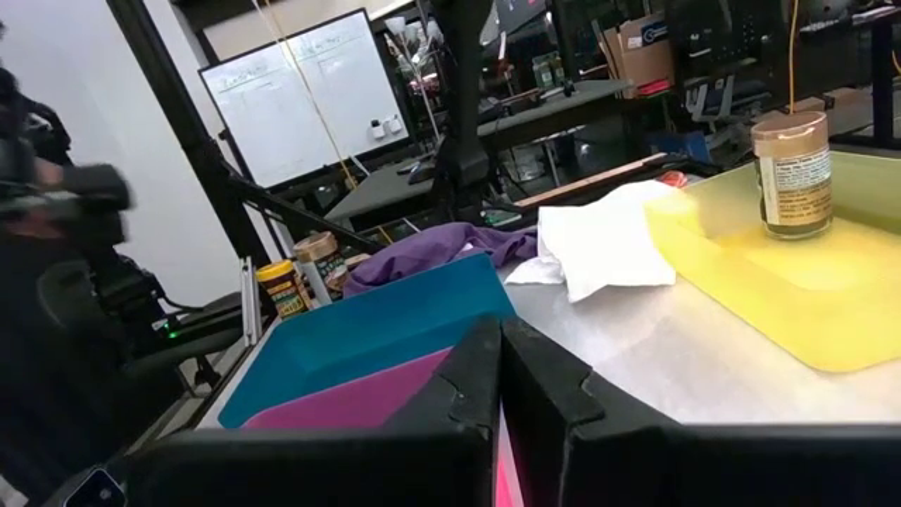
Looking at the yellow tray at pixel (842,318) and the yellow lid at pixel (276,269), the one further back is the yellow lid.
The estimate for the length of the tan-lidded jar at pixel (790,138) is 118 mm.
In this image, the depth of the tan-lidded jar at pixel (790,138) is roughly 414 mm.
